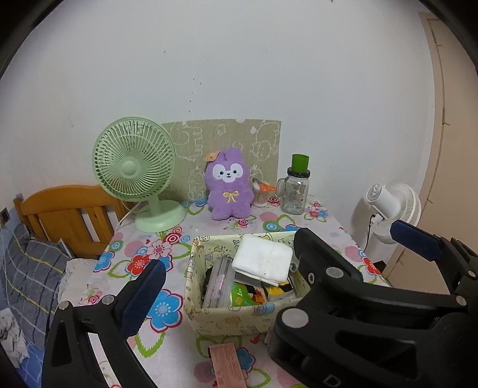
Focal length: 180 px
(1) Suppose the lens is sharp at the distance of the purple plush toy at <226, 177>. Is the green fan at <133, 152> blurry from being in front of the focus or behind the focus?
A. in front of the focus
B. behind the focus
Solution: A
(2) Suppose the image is mirrored across its vertical midline. Is the green fan at <133, 152> then left or right of centre?
A. left
B. right
Solution: B
(3) First claim: the green fan at <133, 152> is closer to the camera than the purple plush toy at <226, 177>. Second claim: the purple plush toy at <226, 177> is closer to the camera than the green fan at <133, 152>. Which should be rejected, the first claim or the second claim?
A. the second claim
B. the first claim
Solution: A
(4) Would someone be mistaken to describe the white cloth at <261, 259> as bigger than the purple plush toy at <226, 177>?
A. yes
B. no
Solution: A
